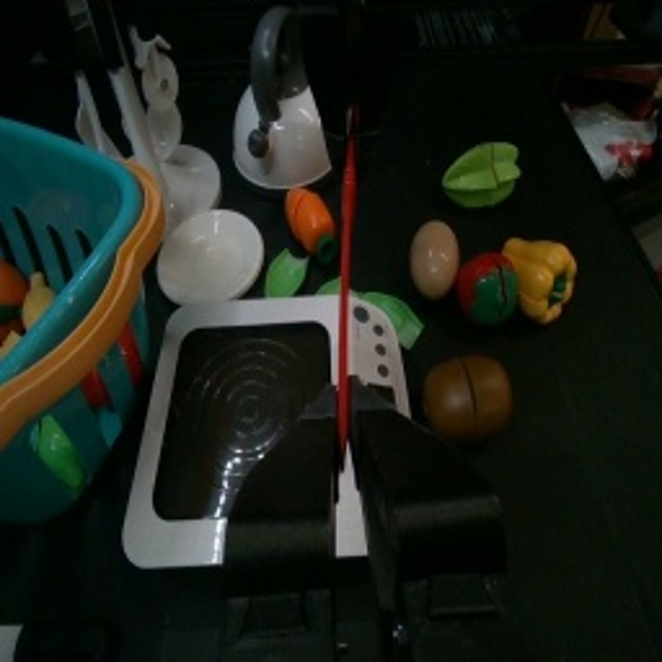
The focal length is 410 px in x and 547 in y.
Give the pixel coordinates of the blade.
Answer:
[347, 270]

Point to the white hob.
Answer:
(234, 427)

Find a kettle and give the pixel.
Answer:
(280,117)

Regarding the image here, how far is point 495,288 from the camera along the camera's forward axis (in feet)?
1.144
